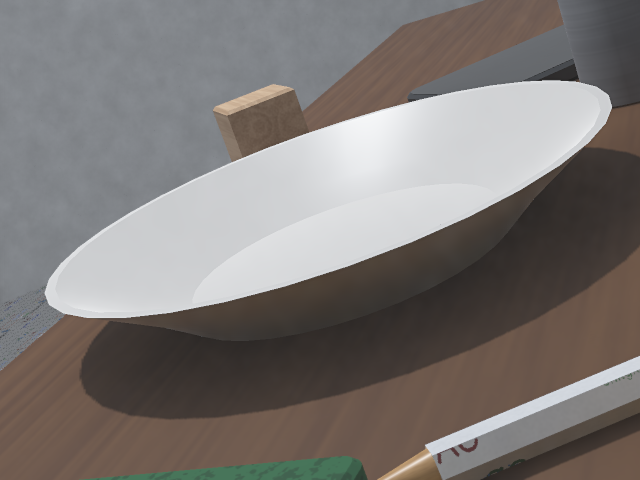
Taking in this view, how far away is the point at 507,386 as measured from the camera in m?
0.213

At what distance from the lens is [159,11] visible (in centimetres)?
383.4

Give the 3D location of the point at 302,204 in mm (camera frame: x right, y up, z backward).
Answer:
(-6, 12, -370)

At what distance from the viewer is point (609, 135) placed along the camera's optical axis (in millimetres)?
351

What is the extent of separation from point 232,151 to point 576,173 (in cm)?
19.5

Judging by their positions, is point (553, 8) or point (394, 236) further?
point (553, 8)

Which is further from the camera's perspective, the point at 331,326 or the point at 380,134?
the point at 380,134

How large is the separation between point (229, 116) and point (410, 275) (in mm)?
217

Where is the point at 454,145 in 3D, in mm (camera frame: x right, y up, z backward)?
(43, 30, -358)

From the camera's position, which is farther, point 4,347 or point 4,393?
point 4,347

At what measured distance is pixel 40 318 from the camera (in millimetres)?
3392

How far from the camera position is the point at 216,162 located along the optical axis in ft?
13.078

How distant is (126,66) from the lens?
3.809m

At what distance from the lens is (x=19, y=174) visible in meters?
3.703

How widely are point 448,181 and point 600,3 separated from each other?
3.24 inches

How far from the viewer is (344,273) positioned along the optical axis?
240mm

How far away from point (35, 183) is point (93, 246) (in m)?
3.504
